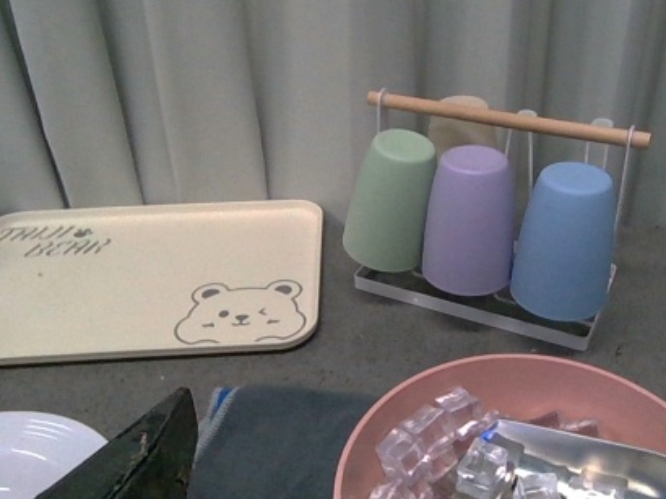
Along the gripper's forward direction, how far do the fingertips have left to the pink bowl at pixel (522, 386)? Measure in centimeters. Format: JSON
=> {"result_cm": 23.0}
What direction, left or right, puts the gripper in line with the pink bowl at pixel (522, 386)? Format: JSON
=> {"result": "right"}
